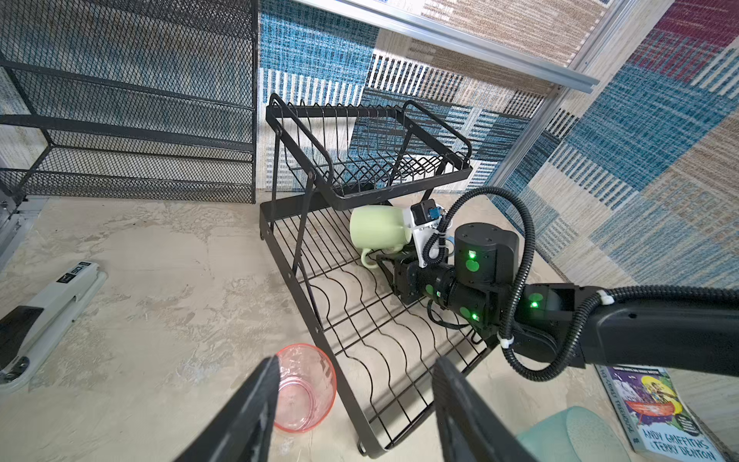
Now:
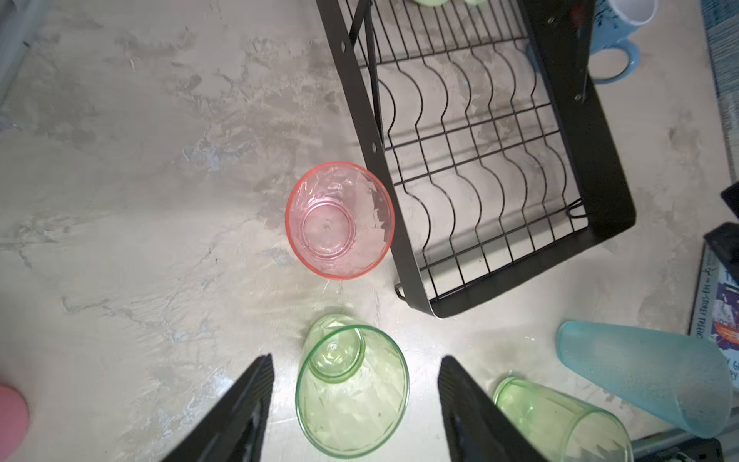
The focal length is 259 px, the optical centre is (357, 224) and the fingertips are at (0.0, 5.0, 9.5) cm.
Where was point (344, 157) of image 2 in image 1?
[298, 341]
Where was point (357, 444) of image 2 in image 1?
out of view
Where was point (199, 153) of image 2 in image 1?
[189, 368]
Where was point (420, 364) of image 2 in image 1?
out of view
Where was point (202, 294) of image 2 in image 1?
out of view
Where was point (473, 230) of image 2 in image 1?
[405, 375]
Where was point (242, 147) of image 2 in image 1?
[222, 355]
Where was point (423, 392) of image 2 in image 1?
out of view
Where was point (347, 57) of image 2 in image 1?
[292, 280]
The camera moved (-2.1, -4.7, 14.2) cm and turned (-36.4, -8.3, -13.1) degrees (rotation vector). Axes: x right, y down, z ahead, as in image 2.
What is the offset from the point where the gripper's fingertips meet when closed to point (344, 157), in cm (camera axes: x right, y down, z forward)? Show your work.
Match in image 1: (298, 341)
Lens distortion: small
With the camera's turn undone = (298, 341) rotated by (36.4, 8.3, 13.1) degrees = (335, 158)
Parallax in x = 335 - 344 = -9 px, too small to triangulate
Depth by eye: about 29.4 cm
Right of the camera: about -1.5 cm
Down from the camera: about -7.2 cm
From the fingertips = (right, down, depth) - fingertips = (-1.5, -7.2, 29.4) - (0.0, 5.0, 9.5) = (-1.5, -12.2, 19.9) cm
Between the fingers? no
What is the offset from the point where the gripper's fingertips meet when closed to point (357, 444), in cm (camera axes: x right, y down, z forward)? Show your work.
Match in image 1: out of view, so can't triangulate
Depth by eye: about 18.8 cm
Right of the camera: about 0.0 cm
Down from the camera: about 15.0 cm
From the fingertips = (right, down, depth) - fingertips = (0.0, 15.0, 18.8) - (0.0, 5.0, 9.5) = (0.0, 10.0, 9.3) cm
Between the fingers? no
